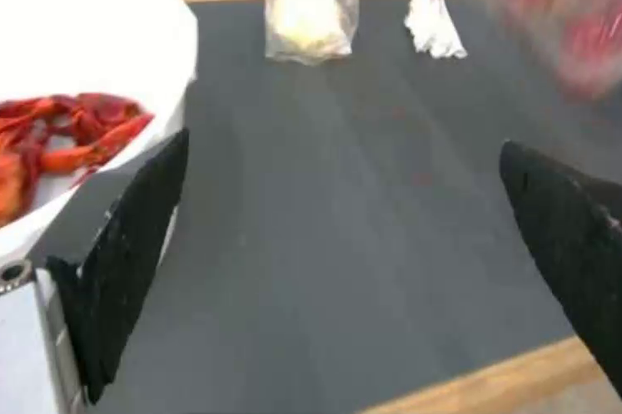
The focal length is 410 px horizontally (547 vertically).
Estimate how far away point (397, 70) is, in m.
0.423
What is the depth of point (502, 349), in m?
0.229
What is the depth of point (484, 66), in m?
0.446
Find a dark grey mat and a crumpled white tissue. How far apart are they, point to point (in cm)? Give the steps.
Dark grey mat: at (346, 186), depth ~ 30.3 cm
Crumpled white tissue: at (434, 16), depth ~ 45.3 cm
Offset in the image plane ~ 17.5 cm
Depth offset = 45.3 - 30.3 = 15.0 cm
Total distance = sqrt(offset in the image plane**2 + depth offset**2) = sqrt(17.5**2 + 15.0**2) = 23.0 cm
